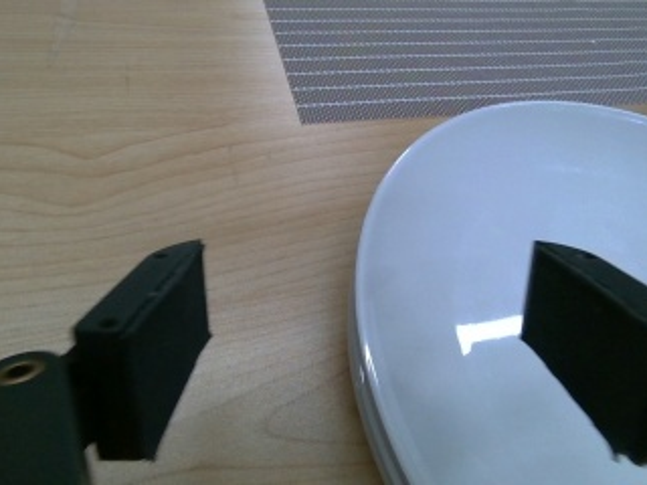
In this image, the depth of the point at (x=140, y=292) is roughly 8 cm.
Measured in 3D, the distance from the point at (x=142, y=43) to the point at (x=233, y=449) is 20 cm.
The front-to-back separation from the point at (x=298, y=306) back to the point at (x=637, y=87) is 11 cm.
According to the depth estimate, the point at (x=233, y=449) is 12 cm from the camera.
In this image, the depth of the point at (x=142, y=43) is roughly 22 cm.
